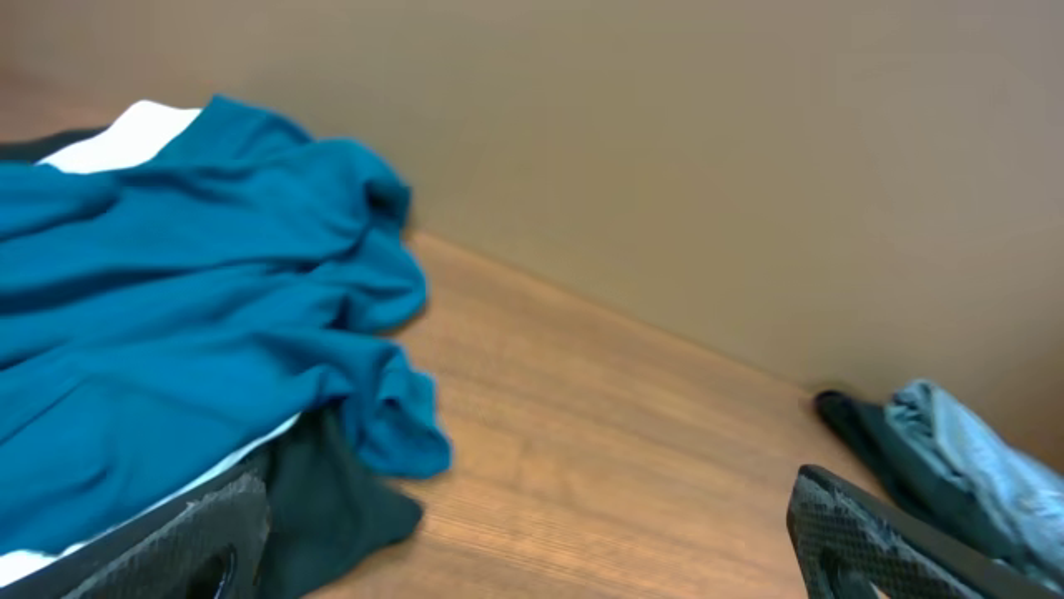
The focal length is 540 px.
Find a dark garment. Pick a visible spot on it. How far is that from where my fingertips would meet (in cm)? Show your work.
Where the fingertips would meet: at (526, 492), depth ≈ 9.5 cm
Dark garment: at (341, 516), depth ≈ 26.7 cm
Forward = object depth - fingertip depth = 26.7 - 9.5 = 17.2 cm
Right of the fingertips ≈ -9.4 cm
Down from the fingertips ≈ 7.3 cm
Distance = sqrt(forward^2 + right^2 + down^2) = sqrt(17.2^2 + (-9.4)^2 + 7.3^2) = 20.9 cm
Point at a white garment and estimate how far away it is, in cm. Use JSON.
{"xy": [150, 123], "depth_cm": 49.2}
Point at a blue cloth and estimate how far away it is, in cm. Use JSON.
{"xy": [208, 268], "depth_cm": 36.4}
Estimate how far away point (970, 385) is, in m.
0.694
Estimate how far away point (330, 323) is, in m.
0.361
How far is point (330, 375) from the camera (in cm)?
30.8
